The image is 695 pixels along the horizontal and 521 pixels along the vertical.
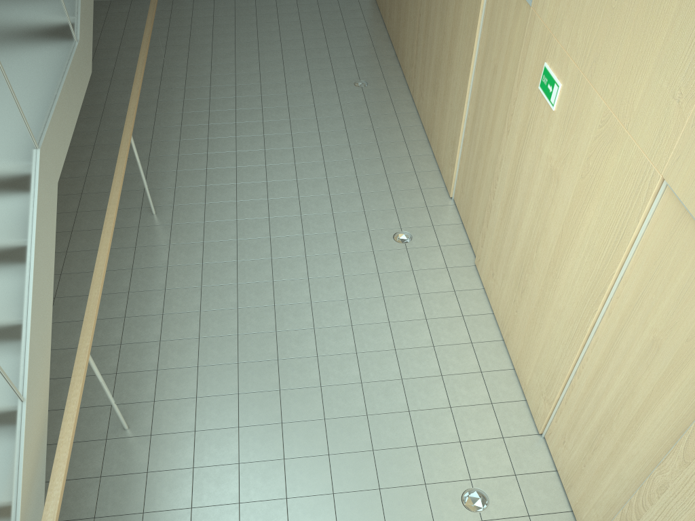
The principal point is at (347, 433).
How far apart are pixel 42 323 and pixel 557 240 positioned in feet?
10.4

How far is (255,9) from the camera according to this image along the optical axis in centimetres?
890

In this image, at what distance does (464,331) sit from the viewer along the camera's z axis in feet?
16.0

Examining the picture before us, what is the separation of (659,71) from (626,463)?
1881 millimetres

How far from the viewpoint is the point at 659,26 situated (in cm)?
252

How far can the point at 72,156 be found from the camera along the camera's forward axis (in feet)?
21.2

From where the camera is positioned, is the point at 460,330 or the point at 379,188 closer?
the point at 460,330

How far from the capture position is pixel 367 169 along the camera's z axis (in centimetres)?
631

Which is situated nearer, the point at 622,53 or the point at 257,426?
the point at 622,53

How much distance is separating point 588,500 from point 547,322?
122 cm

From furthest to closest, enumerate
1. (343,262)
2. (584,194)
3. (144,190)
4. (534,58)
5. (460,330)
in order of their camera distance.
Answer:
1. (144,190)
2. (343,262)
3. (460,330)
4. (534,58)
5. (584,194)

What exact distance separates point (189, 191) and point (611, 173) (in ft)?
14.7

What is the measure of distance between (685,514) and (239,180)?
5420mm

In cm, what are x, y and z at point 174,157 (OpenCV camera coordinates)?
(-194, -309, 646)

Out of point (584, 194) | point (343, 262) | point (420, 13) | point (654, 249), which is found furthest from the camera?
point (420, 13)

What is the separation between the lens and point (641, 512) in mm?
3018

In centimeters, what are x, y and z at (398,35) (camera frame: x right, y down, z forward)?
(68, -530, 768)

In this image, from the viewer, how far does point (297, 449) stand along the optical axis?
4.19 meters

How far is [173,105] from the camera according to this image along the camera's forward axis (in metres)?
7.14

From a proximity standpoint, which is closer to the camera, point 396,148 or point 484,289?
point 484,289

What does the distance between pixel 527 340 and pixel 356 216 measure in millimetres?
2479

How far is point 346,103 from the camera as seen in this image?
7.18 metres

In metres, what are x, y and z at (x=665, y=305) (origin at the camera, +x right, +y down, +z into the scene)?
(1.49, -0.60, 2.70)
